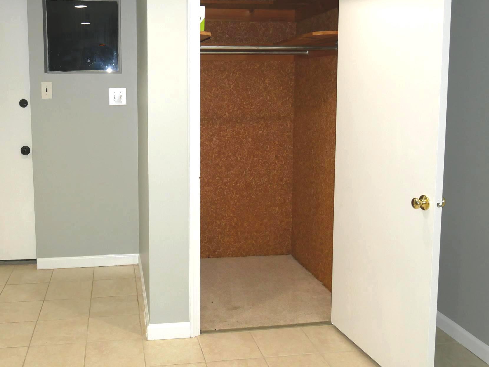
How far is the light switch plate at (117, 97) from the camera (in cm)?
395.2
